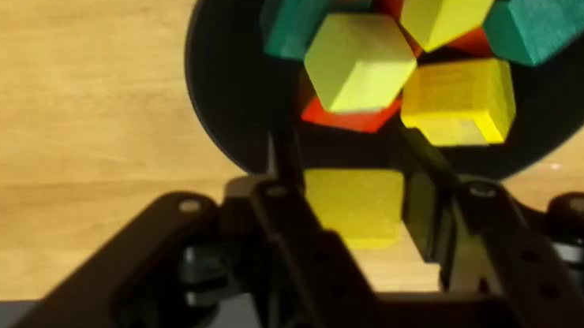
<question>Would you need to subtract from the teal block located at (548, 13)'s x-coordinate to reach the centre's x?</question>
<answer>Yes</answer>
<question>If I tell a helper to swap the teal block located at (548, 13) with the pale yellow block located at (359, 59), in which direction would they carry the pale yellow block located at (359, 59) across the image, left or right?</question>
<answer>Right</answer>
